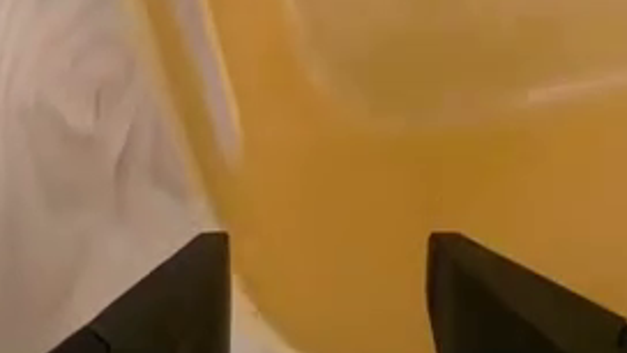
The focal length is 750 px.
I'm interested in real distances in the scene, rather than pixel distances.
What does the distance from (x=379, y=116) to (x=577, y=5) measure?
5.7 centimetres

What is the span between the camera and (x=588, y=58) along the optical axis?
20.0 cm

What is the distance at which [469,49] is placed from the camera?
19.6 cm

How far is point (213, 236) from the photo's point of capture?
105 mm

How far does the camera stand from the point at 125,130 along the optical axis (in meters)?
0.20

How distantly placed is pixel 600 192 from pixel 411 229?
0.05 meters

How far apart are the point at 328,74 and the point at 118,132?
60 mm

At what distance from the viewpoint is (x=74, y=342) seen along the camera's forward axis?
2.77 inches

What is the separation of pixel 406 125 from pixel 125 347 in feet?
0.47

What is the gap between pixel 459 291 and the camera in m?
0.09

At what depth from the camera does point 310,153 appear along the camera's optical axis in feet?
0.64

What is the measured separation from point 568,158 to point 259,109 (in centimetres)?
8.1

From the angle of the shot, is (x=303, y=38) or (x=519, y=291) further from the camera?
(x=303, y=38)

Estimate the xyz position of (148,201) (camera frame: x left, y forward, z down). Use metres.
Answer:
(0.048, 0.215, 0.007)

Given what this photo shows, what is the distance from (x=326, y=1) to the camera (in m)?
0.19

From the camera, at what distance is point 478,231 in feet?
0.61

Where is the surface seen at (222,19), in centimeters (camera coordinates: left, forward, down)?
(2.2, 17.5, -3.7)

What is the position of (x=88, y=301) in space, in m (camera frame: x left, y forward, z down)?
(0.071, 0.233, 0.039)

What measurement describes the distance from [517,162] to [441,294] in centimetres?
10.6

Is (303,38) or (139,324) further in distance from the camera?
(303,38)
